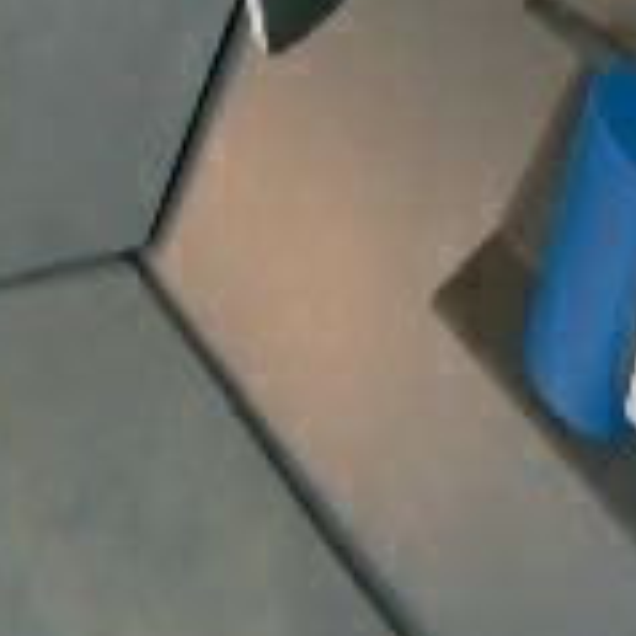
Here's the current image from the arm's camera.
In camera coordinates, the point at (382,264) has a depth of 40 centimeters.
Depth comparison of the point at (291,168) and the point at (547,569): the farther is the point at (291,168).
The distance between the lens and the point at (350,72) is 41 centimeters.
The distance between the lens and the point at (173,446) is 45 centimeters.
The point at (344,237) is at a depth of 42 centimeters.
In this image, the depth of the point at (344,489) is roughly 42 centimeters.
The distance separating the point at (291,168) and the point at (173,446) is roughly 13 centimeters.
